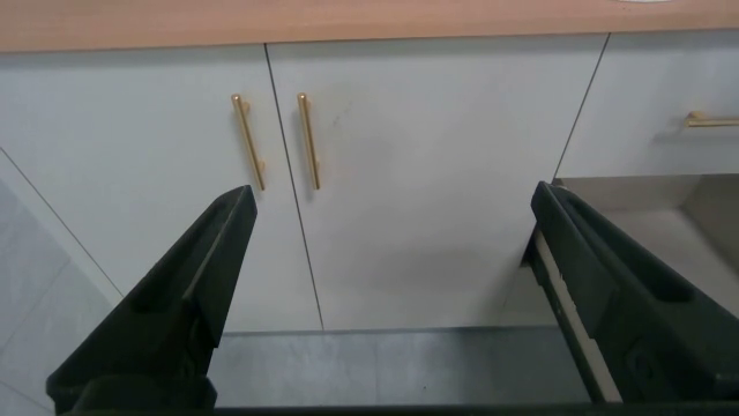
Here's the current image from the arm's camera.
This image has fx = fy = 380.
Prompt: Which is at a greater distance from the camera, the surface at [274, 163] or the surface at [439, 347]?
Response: surface at [439, 347]

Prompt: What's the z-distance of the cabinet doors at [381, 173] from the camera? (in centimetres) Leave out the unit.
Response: 55.5

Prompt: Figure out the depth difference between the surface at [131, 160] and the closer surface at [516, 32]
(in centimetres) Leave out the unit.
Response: 11.8

